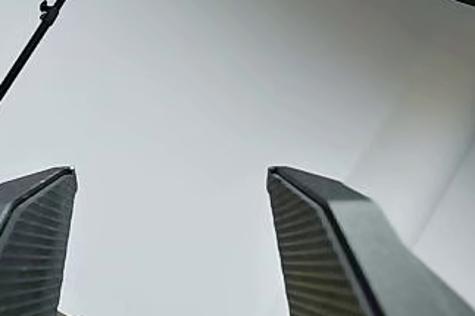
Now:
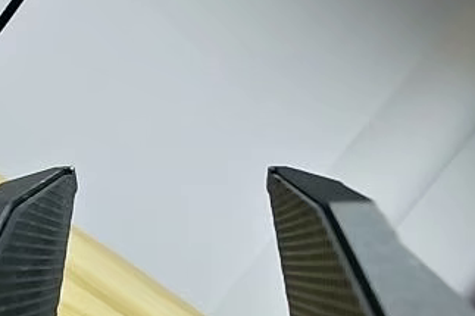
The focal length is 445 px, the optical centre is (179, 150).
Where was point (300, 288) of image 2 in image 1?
on the gripper
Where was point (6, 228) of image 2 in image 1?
on the gripper
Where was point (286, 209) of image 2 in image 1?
on the gripper
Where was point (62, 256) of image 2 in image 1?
on the gripper
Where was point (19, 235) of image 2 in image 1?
on the gripper
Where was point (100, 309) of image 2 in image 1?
out of view
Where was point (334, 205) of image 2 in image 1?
on the gripper
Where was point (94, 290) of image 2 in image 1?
out of view
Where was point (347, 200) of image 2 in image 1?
on the gripper
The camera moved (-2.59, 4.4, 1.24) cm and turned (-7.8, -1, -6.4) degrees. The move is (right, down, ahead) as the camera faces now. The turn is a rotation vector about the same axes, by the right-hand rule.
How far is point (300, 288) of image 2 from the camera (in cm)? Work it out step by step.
In image 1: it moves with the camera, so can't triangulate
Depth ≈ 8.1 cm
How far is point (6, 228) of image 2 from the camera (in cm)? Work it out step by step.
In image 1: it moves with the camera, so can't triangulate
Depth ≈ 7.0 cm
